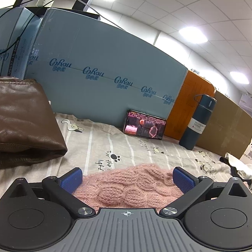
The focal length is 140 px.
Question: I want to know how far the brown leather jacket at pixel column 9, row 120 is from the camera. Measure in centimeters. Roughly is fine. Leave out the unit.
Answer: 15

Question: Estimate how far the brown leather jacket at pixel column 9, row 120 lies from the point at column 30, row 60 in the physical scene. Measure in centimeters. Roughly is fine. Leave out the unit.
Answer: 20

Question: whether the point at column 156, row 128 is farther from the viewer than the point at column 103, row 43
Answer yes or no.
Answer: Yes.

